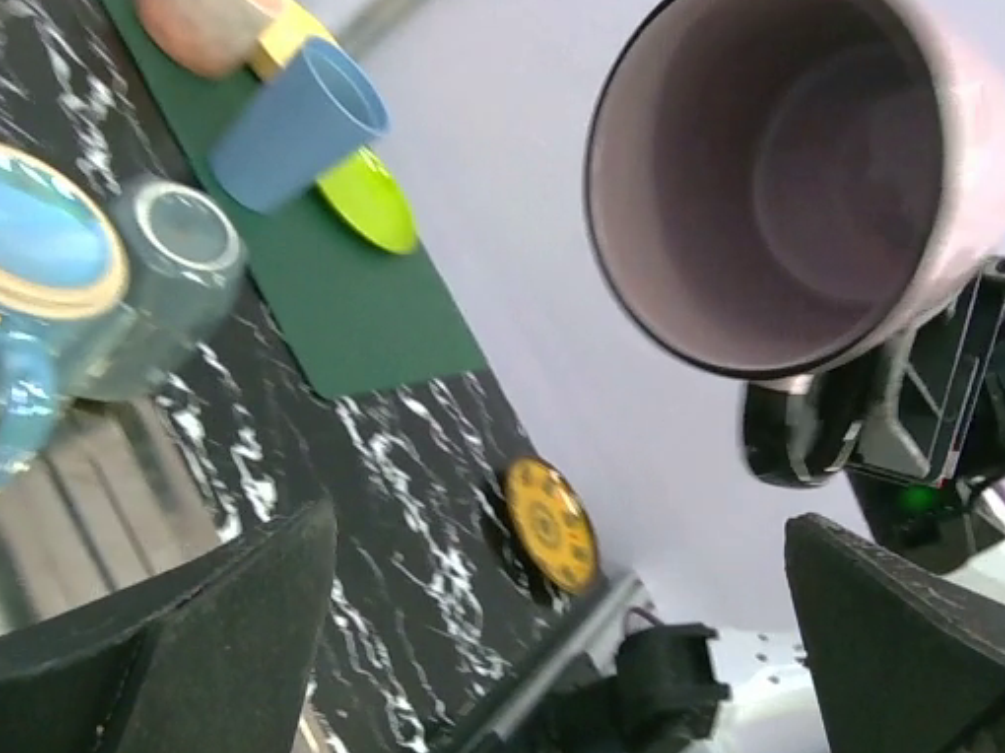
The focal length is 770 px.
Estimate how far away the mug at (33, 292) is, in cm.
32.0
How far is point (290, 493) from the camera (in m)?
0.513
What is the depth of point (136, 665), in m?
0.079
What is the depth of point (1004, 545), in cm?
43.1
